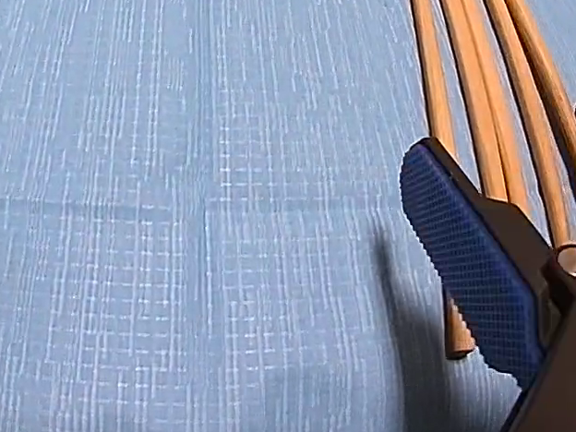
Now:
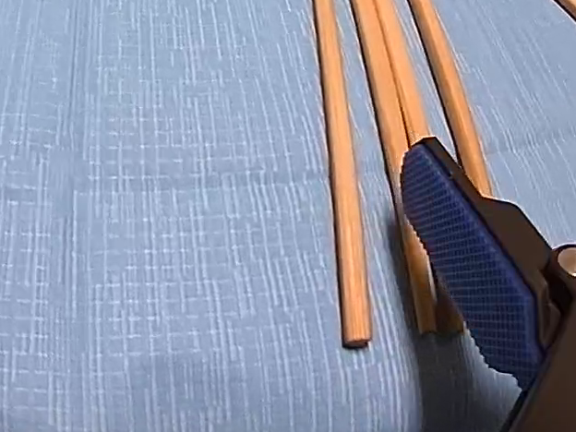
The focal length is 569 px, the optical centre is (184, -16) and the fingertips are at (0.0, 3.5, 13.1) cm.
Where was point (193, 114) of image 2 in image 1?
[316, 139]
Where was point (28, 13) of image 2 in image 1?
[150, 29]
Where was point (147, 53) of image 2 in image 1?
[269, 76]
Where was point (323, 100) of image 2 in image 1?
[429, 130]
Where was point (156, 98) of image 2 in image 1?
[282, 122]
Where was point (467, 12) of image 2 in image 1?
[554, 52]
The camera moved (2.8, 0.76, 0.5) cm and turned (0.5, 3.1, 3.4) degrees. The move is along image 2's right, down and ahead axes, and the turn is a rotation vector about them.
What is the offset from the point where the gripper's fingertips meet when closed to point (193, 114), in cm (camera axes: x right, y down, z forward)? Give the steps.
Match in image 1: (316, 139)
Lens distortion: small
Without the rotation = (316, 139) rotated by (-0.5, -3.1, -3.4) degrees = (293, 135)
Disparity in x = 293 - 193 = 100 px
Pixels from centre = 293 - 184 = 109 px
Depth = (focal length * move right - pixels from centre * move ahead) / disparity = (569 * 2.8 - 109 * 0.5) / 100 = (1593.2 - 54.5) / 100 = 1538.7 / 100 = 15.4 cm
Right of the camera = (x - centre x) * depth / focal length = (193 - 184) * 15.4 / 569 = 0.2 cm
Down from the camera = (y - centre y) * depth / focal length = (114 - (-16)) * 15.4 / 569 = 3.5 cm
Offset = (right, down, depth) - fingertips = (0.2, 3.5, 15.4) - (0.0, 3.5, 13.1) = (0.2, 0.0, 2.3) cm
If I closed now, would that point be between the fingertips? no
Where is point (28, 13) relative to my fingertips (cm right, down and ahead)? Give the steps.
Match in image 1: (150, 29)
Lens distortion: small
Without the rotation = (150, 29) rotated by (-0.5, -3.1, -3.4) degrees = (122, 37)
Disparity in x = 122 - 28 = 94 px
Pixels from centre = 122 - 184 = -62 px
Depth = (focal length * move right - pixels from centre * move ahead) / disparity = (569 * 2.8 - (-62) * 0.5) / 94 = (1593.2 - (-31)) / 94 = 1624.2 / 94 = 17.3 cm
Right of the camera: about -4.9 cm
Down from the camera: about 0.9 cm
Offset = (right, down, depth) - fingertips = (-4.9, 0.9, 17.3) - (0.0, 3.5, 13.1) = (-4.9, -2.6, 4.2) cm
If I closed now, would that point be between the fingertips? no
